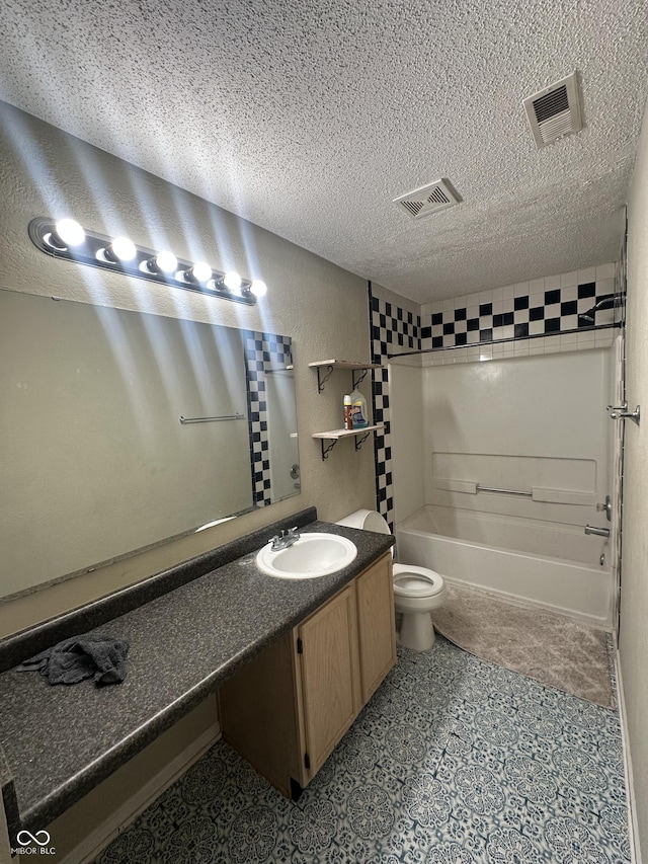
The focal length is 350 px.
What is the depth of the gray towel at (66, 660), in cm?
94.3
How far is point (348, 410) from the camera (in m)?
2.062
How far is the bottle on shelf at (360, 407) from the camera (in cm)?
210.5
